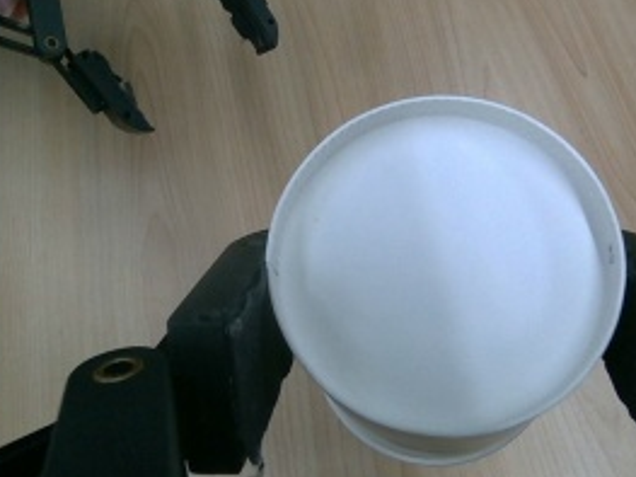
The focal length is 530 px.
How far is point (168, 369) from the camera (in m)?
0.067
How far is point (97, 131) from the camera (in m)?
0.346
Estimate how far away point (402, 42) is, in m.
0.351
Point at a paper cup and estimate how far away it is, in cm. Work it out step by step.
Pixel: (446, 267)
Opposite edges: (342, 129), (551, 408)
Apparent size = sqrt((551 - 342)^2 + (408 - 129)^2) = 349 px
True size ≈ 5.4 cm
Distance from the camera = focal length * true size / apparent size = 530 * 5.4 / 349 = 8.2 cm
